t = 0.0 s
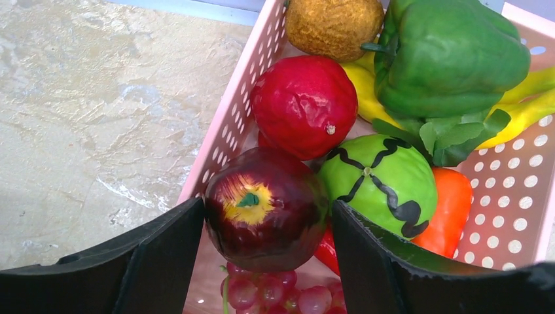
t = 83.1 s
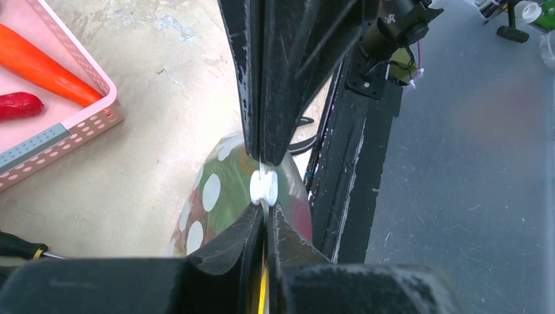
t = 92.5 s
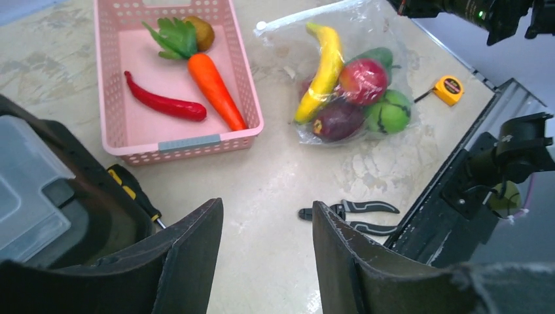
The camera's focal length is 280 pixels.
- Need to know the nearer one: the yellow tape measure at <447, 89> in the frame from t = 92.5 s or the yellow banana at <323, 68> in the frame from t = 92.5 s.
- The yellow banana is nearer the lens.
